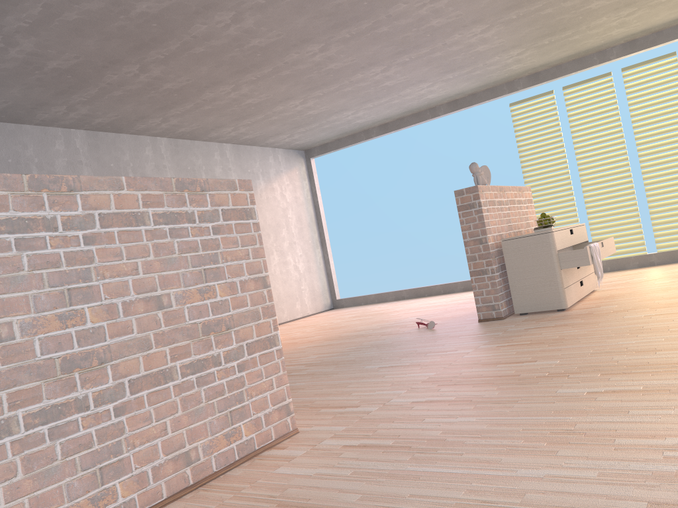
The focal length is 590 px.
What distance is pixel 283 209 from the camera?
27.4 ft

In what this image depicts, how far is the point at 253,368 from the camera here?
2.26 meters

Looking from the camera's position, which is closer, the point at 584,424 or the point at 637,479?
the point at 637,479

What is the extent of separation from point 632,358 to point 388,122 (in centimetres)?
601

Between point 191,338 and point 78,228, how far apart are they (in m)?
0.53

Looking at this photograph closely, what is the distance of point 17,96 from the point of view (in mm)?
4777

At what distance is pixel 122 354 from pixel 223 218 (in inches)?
26.4

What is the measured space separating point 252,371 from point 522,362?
142 cm

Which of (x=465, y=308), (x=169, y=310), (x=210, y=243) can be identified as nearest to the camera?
(x=169, y=310)

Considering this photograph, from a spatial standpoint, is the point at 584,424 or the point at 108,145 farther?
the point at 108,145

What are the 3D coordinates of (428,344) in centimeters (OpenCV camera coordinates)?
(61, 62, 398)

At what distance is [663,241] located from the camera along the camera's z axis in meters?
6.42

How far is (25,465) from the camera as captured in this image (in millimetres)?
1525

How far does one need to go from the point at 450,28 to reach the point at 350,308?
4.44 meters

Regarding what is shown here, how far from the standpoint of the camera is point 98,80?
4746mm

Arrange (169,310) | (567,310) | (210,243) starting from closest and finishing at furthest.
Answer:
(169,310) < (210,243) < (567,310)

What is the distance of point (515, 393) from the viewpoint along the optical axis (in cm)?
239

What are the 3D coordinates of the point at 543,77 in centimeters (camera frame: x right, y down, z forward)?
(242, -209, 695)

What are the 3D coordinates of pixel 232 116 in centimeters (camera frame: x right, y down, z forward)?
(-117, -151, 647)

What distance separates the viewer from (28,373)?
5.15 ft

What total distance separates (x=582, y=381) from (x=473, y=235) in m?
2.31

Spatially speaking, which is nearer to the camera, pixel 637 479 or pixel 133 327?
pixel 637 479

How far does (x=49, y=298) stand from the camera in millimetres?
1649
